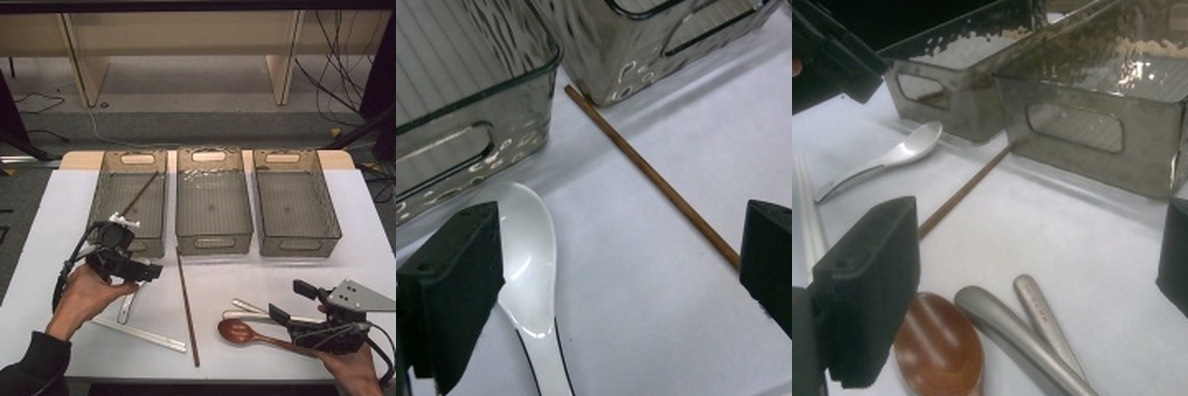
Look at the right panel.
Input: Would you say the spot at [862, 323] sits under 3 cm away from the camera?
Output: no
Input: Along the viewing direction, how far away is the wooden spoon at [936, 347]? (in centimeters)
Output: Around 18.8 cm.
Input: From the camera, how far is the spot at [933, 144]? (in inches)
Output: Around 14.4 in.
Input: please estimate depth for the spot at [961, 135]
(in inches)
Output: Roughly 15.3 in.
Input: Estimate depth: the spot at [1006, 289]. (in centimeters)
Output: Depth: 23.3 cm.
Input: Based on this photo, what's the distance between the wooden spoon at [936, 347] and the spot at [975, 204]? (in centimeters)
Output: I get 13.4 cm.
